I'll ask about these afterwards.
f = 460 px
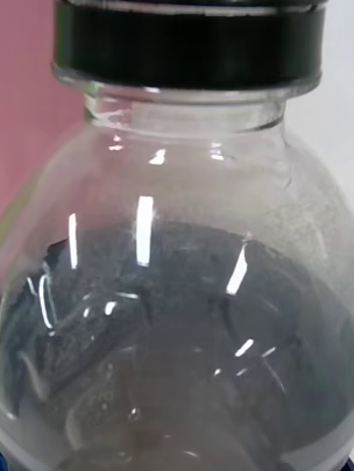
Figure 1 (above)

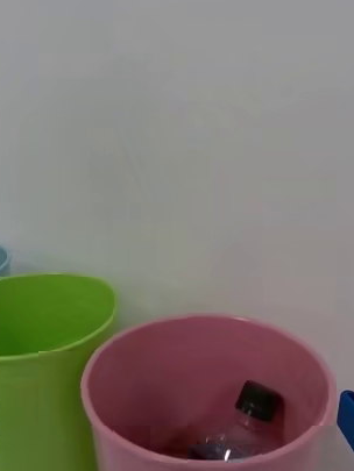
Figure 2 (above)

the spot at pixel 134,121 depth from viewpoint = 437 mm
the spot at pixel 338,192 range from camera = 363 mm
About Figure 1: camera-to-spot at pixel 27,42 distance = 205 mm
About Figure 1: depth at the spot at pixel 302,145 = 390 mm
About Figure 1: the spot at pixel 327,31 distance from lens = 354 mm
